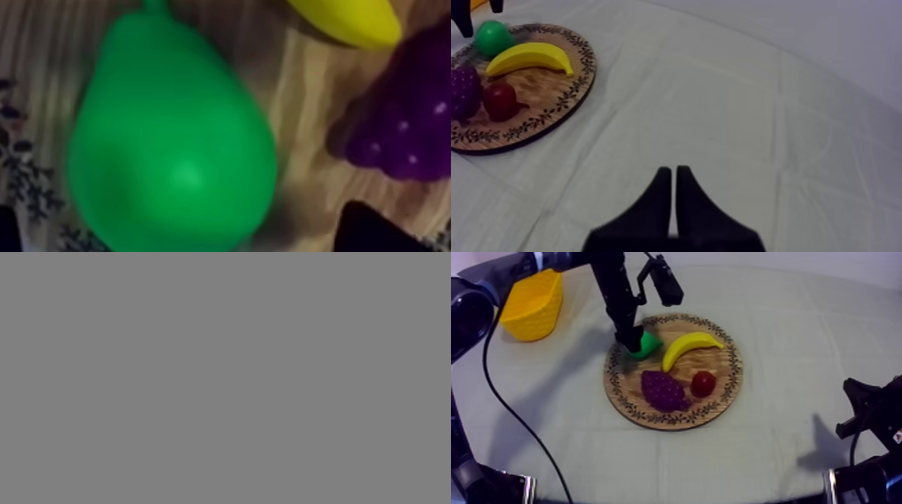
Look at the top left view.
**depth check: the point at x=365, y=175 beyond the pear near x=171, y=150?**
Yep.

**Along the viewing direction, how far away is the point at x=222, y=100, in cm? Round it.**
14 cm.

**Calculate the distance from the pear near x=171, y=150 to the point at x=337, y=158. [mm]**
103 mm.

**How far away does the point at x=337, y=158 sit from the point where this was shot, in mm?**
215 mm.

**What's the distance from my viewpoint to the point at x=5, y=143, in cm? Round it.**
18 cm.

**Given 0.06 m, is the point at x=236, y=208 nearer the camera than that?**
Nope.

